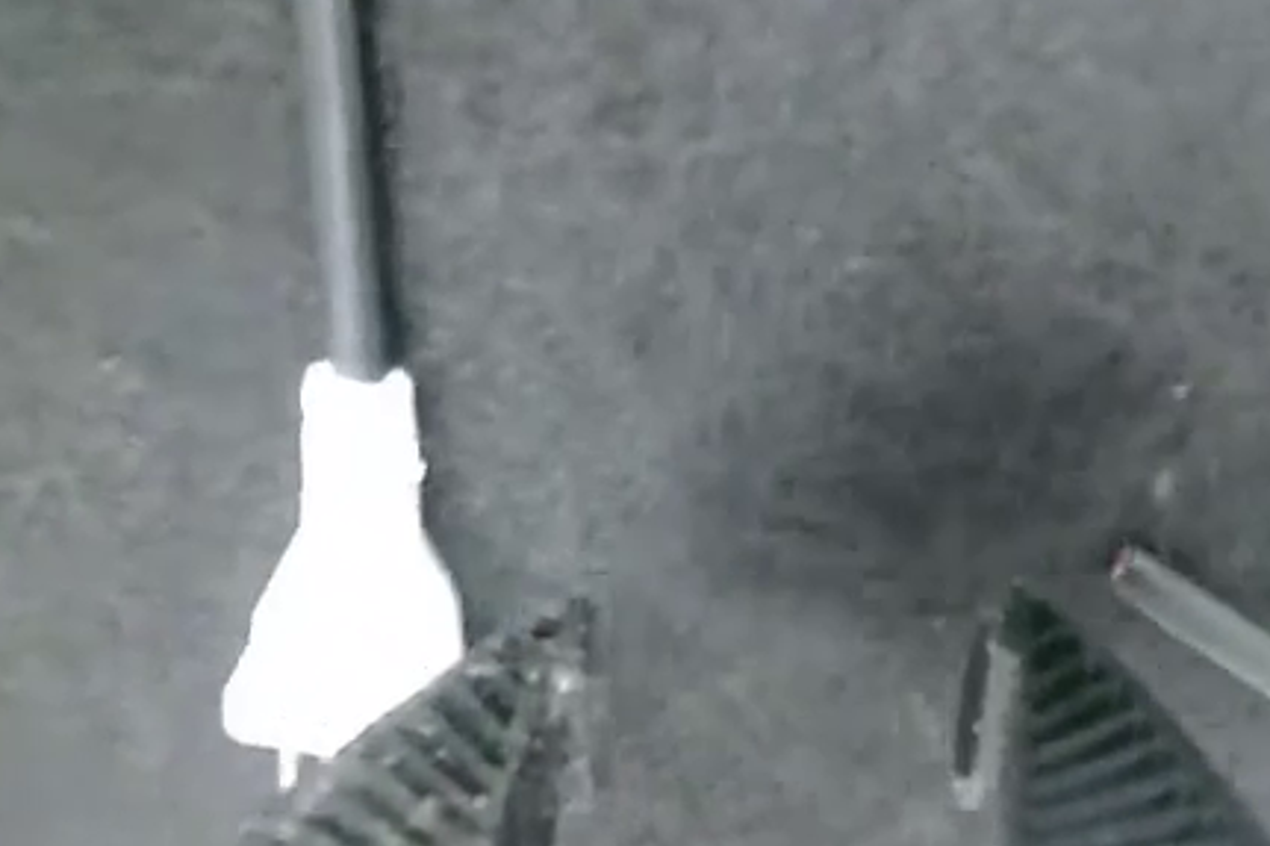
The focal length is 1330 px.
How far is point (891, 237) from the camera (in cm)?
10.6
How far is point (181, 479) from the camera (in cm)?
12.6
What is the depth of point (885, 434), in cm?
11.7
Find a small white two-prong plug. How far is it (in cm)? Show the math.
Location: (343, 602)
Edges: (277, 561), (459, 608)
Size in pixels = sqrt((459 - 277)^2 + (608 - 561)^2) = 188 px
Physical size: about 1.8 cm
Depth = focal length * physical size / size in pixels = 1330 * 1.8 / 188 = 12.7 cm
